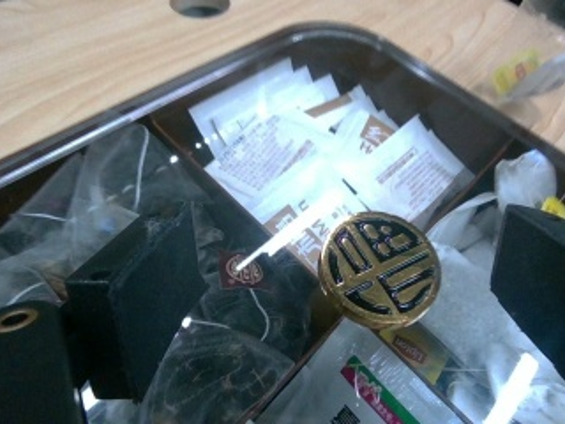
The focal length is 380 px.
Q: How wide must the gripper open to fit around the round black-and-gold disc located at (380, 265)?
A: 0.031 m
